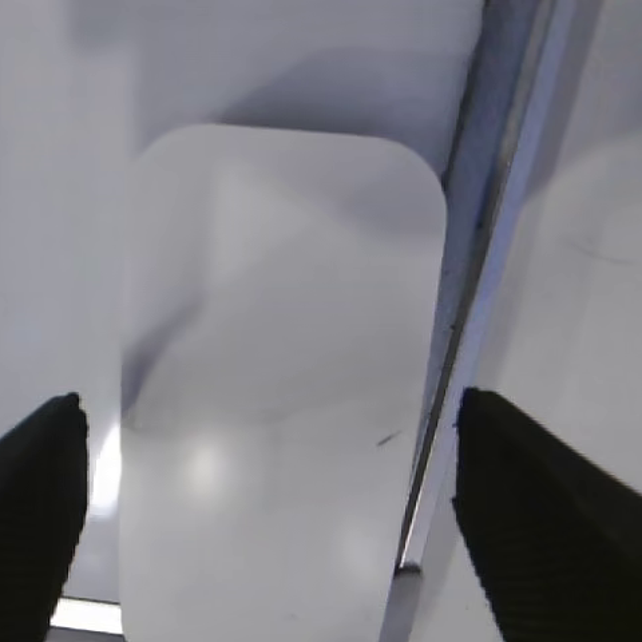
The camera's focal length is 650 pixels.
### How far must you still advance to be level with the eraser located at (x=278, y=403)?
1.9 cm.

